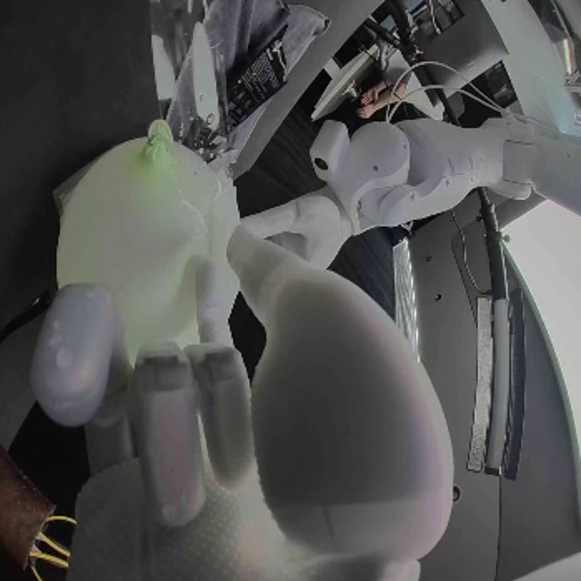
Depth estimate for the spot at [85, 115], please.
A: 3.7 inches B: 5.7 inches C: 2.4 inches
A

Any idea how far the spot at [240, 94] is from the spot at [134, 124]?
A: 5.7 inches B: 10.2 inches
A

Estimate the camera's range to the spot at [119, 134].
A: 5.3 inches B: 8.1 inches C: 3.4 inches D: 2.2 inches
A

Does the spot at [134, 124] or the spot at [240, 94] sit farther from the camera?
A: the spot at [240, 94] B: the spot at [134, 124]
A

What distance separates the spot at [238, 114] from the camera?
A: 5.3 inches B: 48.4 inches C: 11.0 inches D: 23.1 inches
C

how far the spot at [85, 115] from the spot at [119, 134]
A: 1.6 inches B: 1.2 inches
A

